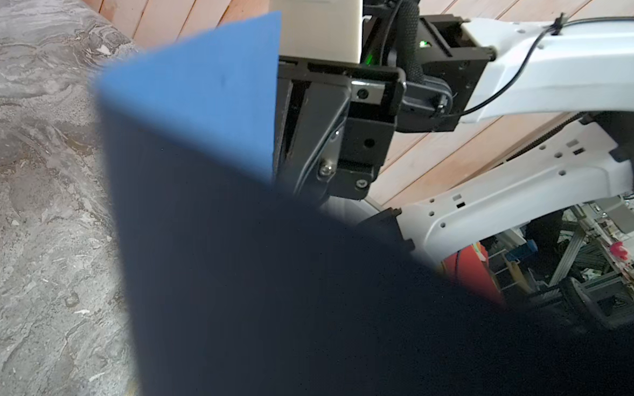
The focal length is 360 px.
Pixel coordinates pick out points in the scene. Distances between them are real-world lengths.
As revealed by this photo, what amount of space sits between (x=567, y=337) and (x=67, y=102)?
485 mm

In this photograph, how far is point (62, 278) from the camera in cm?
27.8

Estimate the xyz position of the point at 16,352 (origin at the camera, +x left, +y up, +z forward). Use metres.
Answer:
(0.226, -0.110, 0.225)

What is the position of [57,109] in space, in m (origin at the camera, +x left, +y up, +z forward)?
(0.300, 0.098, 0.371)

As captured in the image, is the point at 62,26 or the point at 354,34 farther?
the point at 62,26

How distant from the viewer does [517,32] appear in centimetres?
32.6

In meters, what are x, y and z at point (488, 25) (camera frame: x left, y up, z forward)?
(-0.125, 0.123, 0.326)

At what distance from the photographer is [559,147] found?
0.435 m

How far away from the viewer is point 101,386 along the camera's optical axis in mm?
258

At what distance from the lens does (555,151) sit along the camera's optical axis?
17.06 inches

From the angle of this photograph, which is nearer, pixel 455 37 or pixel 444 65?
pixel 444 65

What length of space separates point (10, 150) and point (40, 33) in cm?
20.1

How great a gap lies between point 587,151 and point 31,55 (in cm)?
60.7

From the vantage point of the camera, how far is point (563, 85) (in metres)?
0.331

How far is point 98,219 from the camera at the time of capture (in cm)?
33.4

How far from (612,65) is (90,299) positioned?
1.477 ft

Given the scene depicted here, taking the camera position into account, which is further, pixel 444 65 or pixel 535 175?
pixel 535 175

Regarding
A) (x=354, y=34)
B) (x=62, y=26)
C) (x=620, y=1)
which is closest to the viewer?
(x=354, y=34)

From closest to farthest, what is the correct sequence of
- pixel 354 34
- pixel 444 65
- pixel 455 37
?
pixel 354 34 < pixel 444 65 < pixel 455 37

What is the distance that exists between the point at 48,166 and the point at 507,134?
74.0 centimetres

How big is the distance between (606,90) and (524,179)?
10.8cm

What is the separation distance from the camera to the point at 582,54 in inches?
12.69

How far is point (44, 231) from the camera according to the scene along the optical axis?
0.287 meters
